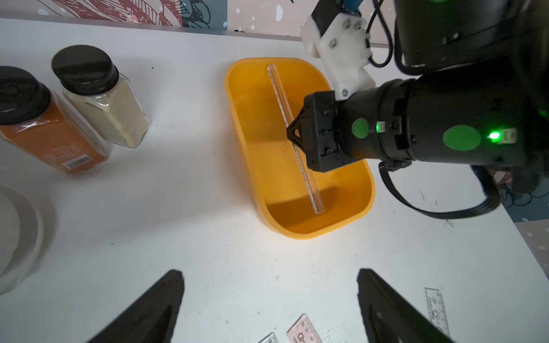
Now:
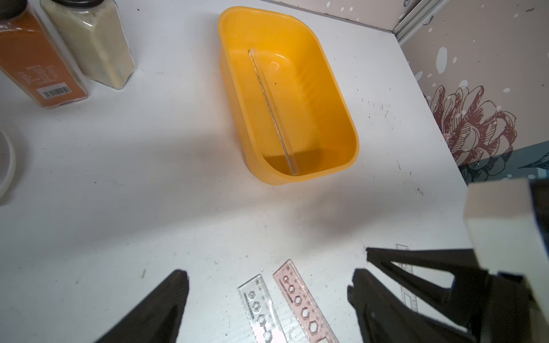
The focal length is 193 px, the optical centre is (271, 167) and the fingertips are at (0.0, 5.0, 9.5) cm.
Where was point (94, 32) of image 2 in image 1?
[109, 111]
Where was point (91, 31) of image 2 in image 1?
[106, 110]
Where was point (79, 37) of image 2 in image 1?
[97, 114]
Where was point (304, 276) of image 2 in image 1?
[321, 332]
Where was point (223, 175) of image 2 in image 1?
[233, 226]
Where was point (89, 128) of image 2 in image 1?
[108, 189]
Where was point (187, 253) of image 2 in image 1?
[198, 312]
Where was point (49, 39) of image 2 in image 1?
[71, 122]
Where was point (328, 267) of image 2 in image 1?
[347, 320]
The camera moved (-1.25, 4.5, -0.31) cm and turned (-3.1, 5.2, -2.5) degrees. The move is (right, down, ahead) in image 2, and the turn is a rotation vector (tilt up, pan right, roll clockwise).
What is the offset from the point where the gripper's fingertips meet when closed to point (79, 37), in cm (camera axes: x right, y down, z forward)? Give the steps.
In image 1: (97, 114)
Lens distortion: small
With the camera's turn undone = (97, 114) rotated by (3.1, -5.2, 2.5) degrees = (62, 88)
Disparity in y = 88 - 37 = 51 px
Pixels from centre = 88 - 167 = -79 px
Depth = (focal length * move down - pixels from centre * move ahead) / disparity = (193 * 4.5 - (-79) * (-0.31)) / 51 = (868.5 - 24.49) / 51 = 844.01 / 51 = 16.5 cm
Right of the camera ≈ -16.5 cm
Down from the camera ≈ -10.5 cm
Offset = (right, down, depth) - fingertips = (-16.5, -10.5, 16.5) - (0.0, 5.0, 9.5) = (-16.5, -15.5, 7.0) cm
Between the fingers? no
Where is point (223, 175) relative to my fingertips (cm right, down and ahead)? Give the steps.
In image 1: (233, 226)
Lens distortion: small, but non-square pixels can throw off triangulation
Depth ≈ 25.4 cm
Right of the camera ≈ -6.3 cm
Down from the camera ≈ 0.9 cm
Offset = (right, down, depth) - fingertips = (-6.3, 0.9, 25.4) - (0.0, 5.0, 9.5) = (-6.3, -4.1, 15.9) cm
Between the fingers? no
